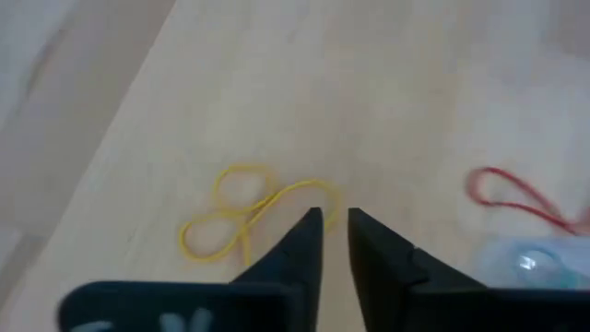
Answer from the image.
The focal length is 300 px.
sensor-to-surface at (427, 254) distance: 6.8 centimetres.
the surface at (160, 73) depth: 17.7 centimetres.
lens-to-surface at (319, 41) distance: 19.2 centimetres.
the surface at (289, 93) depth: 18.5 centimetres.
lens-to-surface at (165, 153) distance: 17.1 centimetres.
